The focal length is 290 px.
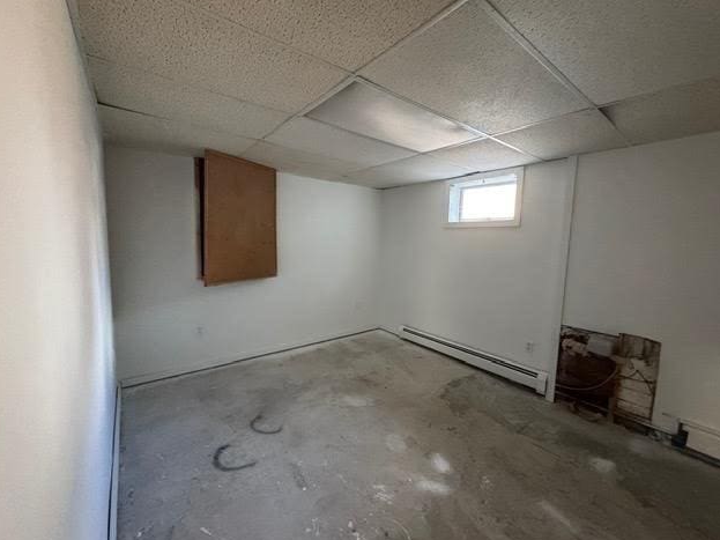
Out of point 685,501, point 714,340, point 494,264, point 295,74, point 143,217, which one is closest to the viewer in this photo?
point 295,74

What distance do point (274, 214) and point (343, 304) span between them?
1.70 metres

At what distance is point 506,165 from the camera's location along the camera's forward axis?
118 inches

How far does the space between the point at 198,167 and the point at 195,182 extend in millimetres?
148

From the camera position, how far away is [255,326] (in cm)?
353

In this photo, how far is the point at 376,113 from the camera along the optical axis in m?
1.85

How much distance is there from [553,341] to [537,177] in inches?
62.4

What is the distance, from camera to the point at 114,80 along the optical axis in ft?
4.92

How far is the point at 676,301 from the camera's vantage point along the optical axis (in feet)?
7.19

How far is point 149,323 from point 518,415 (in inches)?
137

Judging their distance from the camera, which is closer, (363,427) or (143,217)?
(363,427)

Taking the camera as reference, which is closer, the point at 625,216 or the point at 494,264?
the point at 625,216

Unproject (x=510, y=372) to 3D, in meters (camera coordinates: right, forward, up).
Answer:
(1.55, 3.07, -1.06)

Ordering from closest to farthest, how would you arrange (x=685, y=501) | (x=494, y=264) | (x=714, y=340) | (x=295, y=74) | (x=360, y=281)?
(x=295, y=74) < (x=685, y=501) < (x=714, y=340) < (x=494, y=264) < (x=360, y=281)

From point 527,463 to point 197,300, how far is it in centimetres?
320

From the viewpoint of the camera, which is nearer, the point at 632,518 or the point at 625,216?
the point at 632,518

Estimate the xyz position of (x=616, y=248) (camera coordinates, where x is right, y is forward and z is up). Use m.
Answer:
(2.11, 2.45, 0.18)

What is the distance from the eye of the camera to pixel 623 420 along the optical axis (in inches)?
95.2

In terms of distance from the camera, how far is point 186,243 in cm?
295

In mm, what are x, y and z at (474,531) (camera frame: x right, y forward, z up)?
(581, 1518, -1332)

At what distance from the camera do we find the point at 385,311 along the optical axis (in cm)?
468

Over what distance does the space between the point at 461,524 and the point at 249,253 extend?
9.16ft

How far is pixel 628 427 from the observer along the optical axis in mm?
2384
